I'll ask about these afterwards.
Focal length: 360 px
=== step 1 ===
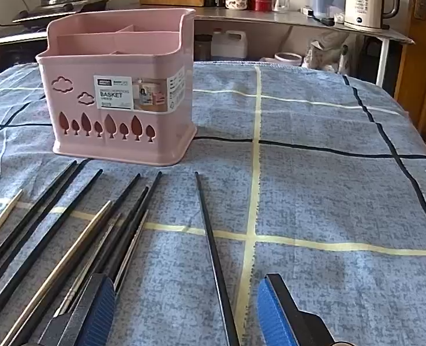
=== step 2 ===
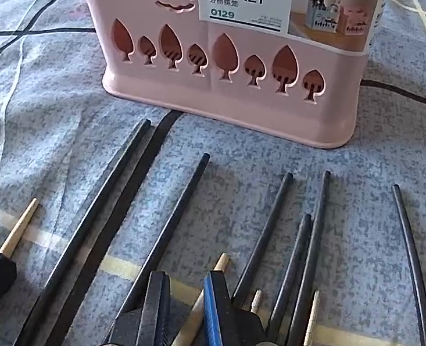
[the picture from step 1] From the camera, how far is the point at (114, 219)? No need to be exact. 11 in.
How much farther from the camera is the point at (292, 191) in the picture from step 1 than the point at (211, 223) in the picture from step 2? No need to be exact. 6 in.
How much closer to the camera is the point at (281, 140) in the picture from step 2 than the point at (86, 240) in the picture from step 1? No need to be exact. 3 in.
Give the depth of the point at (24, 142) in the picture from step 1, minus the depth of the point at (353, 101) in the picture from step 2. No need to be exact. 9 in.
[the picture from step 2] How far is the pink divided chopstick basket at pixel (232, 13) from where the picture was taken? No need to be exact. 5 in.
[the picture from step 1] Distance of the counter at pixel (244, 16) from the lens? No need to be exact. 49 in.
